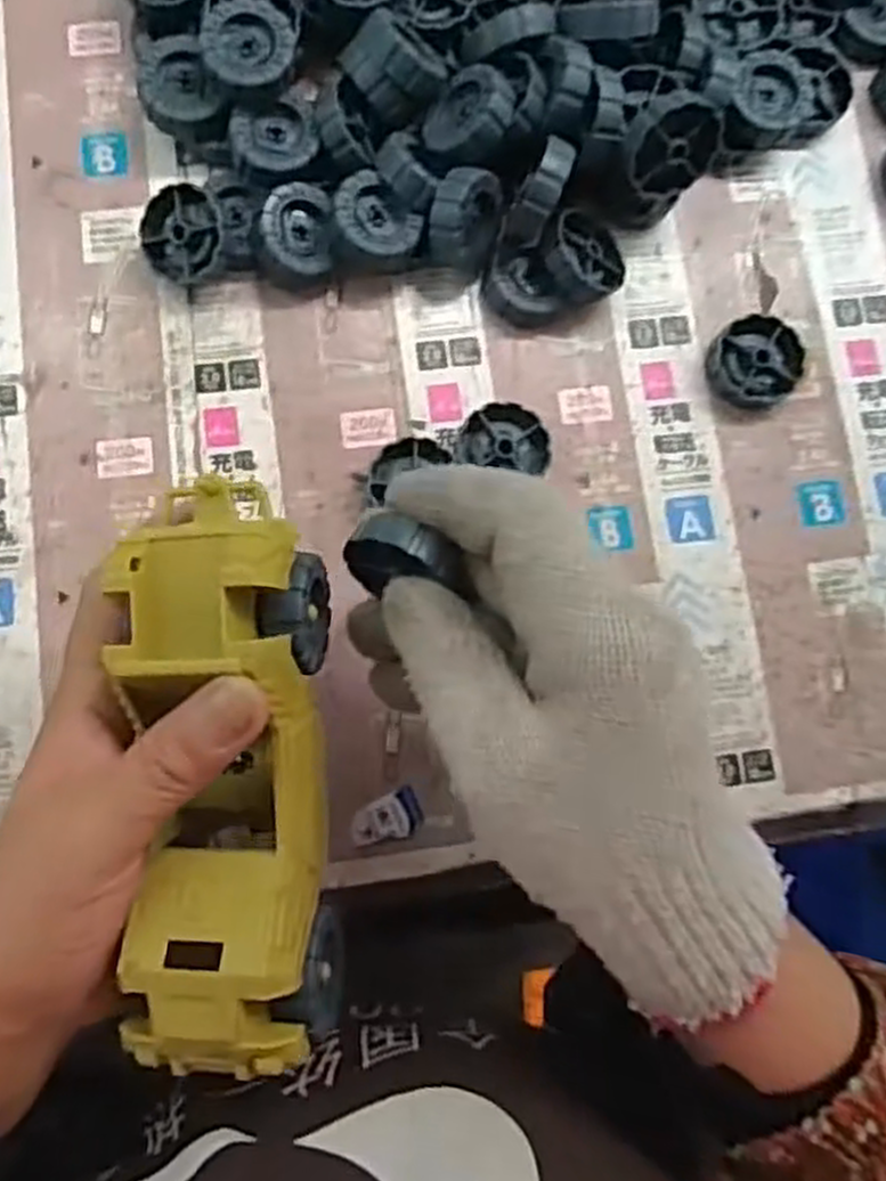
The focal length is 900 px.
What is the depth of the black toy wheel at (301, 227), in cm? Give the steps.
Opposite edges: (296, 180), (296, 284)
True span ≈ 4.3 cm
Span in the image = 284 - 180 = 104 px
Depth = focal length · true span / span in the image = 900 · 4.3 / 104 = 37.2 cm
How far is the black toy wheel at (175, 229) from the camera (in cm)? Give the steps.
Opposite edges: (183, 181), (183, 289)
True span ≈ 4.4 cm
Span in the image = 289 - 181 = 108 px
Depth = focal length · true span / span in the image = 900 · 4.4 / 108 = 36.7 cm
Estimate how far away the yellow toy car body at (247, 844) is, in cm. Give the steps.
Opposite edges: (213, 477), (232, 1078)
True span ≈ 18.1 cm
Span in the image = √((232 - 213)² + (1078 - 477)²) = 601 px
Depth = focal length · true span / span in the image = 900 · 18.1 / 601 = 27.1 cm
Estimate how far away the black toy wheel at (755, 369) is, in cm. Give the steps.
Opposite edges: (703, 363), (805, 363)
True span ≈ 4.4 cm
Span in the image = 805 - 703 = 102 px
Depth = focal length · true span / span in the image = 900 · 4.4 / 102 = 38.8 cm
